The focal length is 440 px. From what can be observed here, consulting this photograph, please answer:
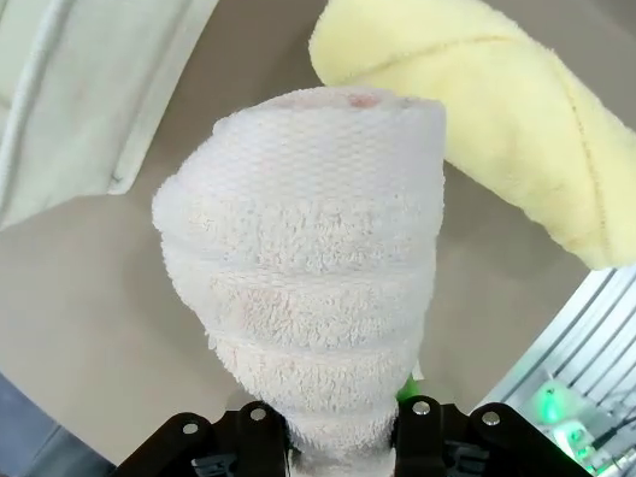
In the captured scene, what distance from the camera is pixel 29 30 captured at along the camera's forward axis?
0.28 meters

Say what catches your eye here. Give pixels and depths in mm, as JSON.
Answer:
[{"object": "cream-white towel", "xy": [312, 270], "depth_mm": 85}]

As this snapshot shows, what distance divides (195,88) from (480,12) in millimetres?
186

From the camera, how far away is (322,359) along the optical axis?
0.305ft

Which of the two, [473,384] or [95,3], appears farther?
[473,384]

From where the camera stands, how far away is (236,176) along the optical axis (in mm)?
82

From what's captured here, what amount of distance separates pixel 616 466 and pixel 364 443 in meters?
0.54

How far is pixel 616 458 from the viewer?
16.45 inches

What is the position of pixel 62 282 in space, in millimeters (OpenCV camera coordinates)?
(-228, 39, 342)

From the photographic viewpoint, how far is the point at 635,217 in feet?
0.59

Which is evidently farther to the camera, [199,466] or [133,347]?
[133,347]

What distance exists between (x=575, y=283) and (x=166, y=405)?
1.137 ft

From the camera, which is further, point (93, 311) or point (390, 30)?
point (93, 311)

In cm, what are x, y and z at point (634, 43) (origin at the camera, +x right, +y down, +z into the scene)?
(20.7, -12.9, 21.3)

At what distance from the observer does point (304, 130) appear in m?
0.08

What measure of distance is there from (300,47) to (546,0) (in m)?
0.16

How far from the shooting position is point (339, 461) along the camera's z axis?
0.11 m

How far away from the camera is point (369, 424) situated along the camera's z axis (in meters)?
0.10
